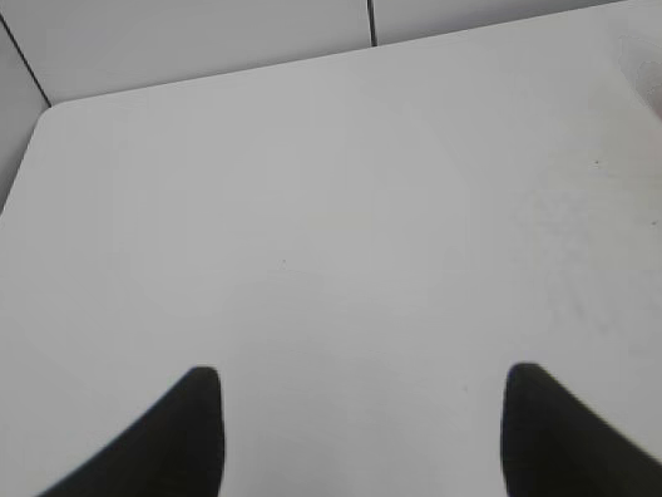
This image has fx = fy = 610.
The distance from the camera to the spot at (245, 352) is 397 millimeters.
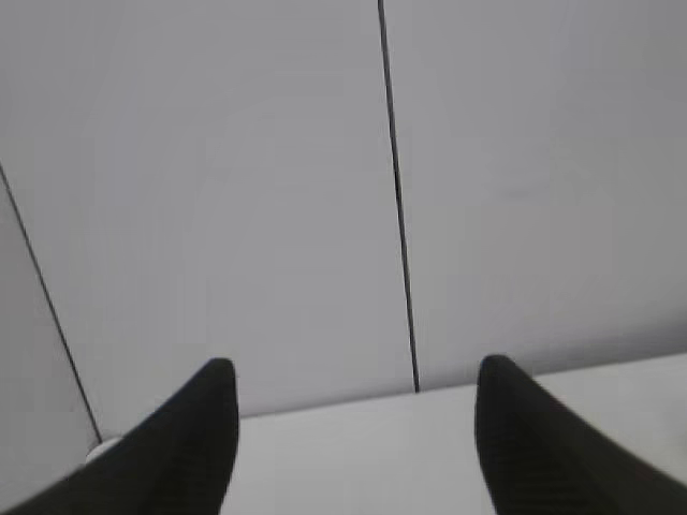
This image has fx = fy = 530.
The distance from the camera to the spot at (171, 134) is 461 millimeters.
